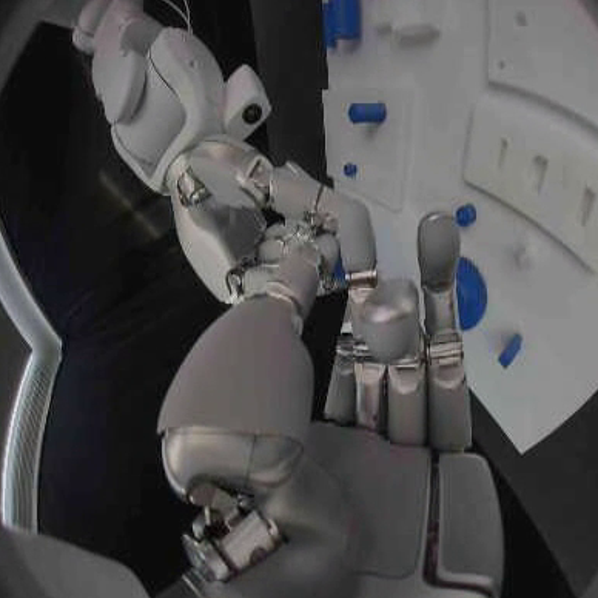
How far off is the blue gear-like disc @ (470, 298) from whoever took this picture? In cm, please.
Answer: about 13.6 centimetres
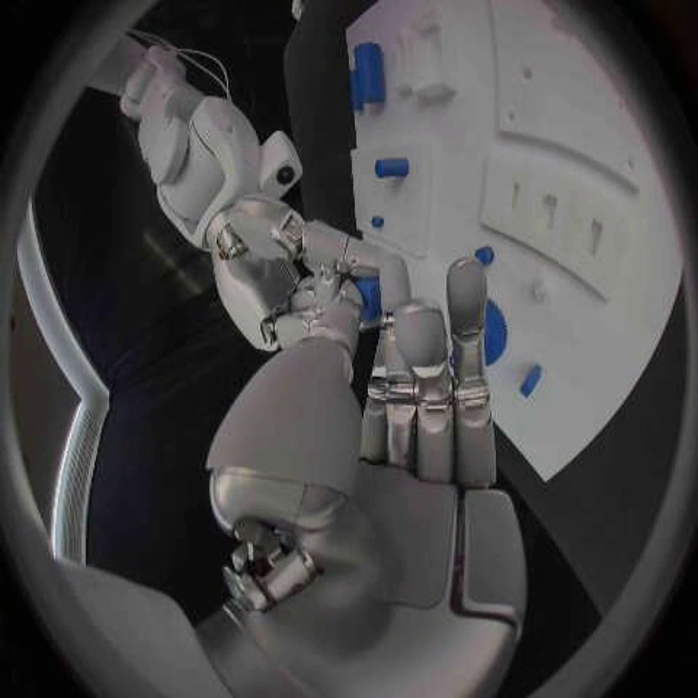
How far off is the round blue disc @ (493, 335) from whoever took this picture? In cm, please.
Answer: about 15.0 centimetres
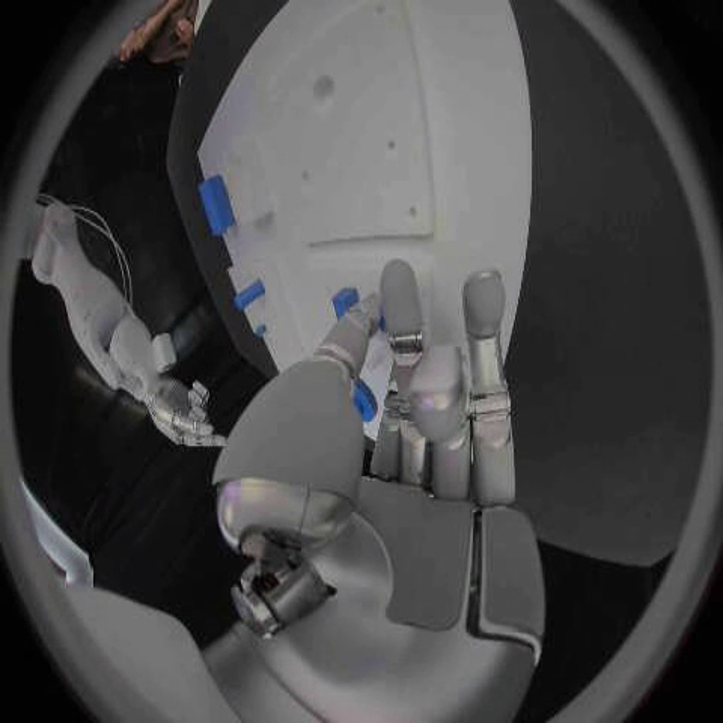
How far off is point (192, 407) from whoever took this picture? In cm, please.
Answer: about 29.3 centimetres
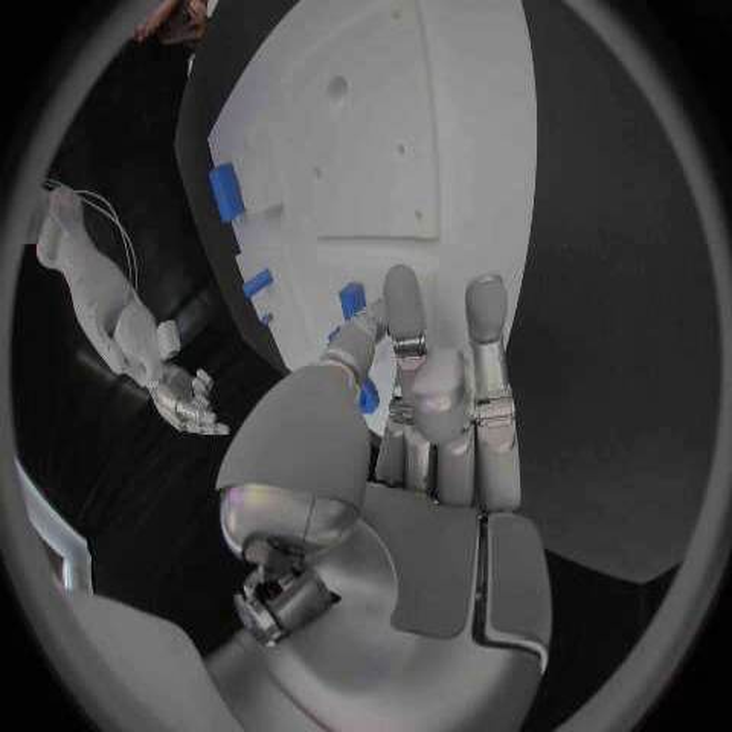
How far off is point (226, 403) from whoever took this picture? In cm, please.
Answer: about 94.4 centimetres
